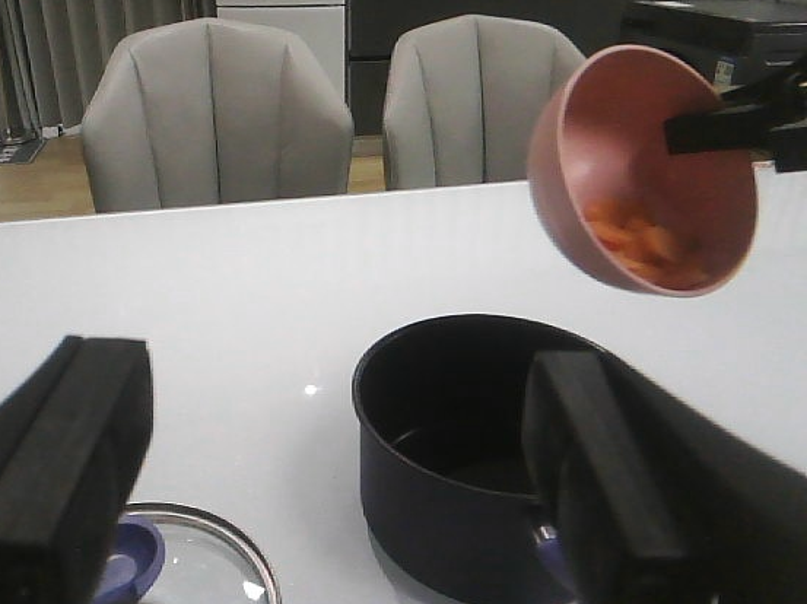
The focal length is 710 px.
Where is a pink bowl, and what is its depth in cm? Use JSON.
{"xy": [597, 148], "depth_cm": 41.8}
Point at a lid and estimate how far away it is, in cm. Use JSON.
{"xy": [215, 566], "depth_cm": 40.7}
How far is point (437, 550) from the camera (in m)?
0.372
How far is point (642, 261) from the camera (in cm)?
39.4
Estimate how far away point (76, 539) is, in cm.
7.3
